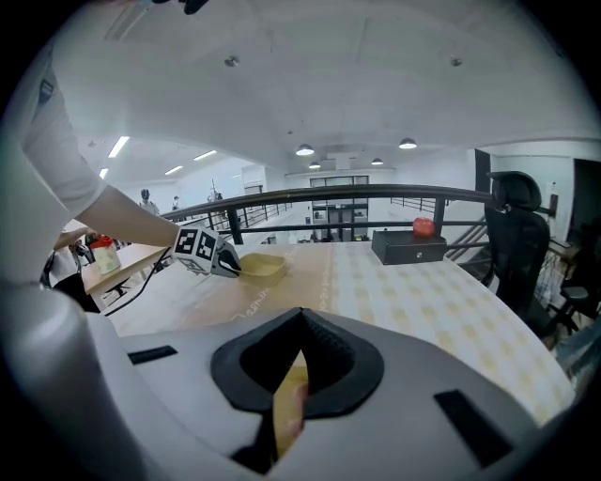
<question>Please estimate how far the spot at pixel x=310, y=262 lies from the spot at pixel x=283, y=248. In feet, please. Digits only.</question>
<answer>0.6</answer>
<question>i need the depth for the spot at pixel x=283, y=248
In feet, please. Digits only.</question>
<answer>2.1</answer>
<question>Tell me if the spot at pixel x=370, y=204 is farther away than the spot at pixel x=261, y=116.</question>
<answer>Yep.</answer>
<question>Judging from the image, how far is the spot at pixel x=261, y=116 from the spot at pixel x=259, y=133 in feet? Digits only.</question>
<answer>1.7</answer>
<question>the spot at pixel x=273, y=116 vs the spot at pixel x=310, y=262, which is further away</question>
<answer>spot at pixel x=273, y=116</answer>
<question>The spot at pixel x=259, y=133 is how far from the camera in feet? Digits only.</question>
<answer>11.3</answer>
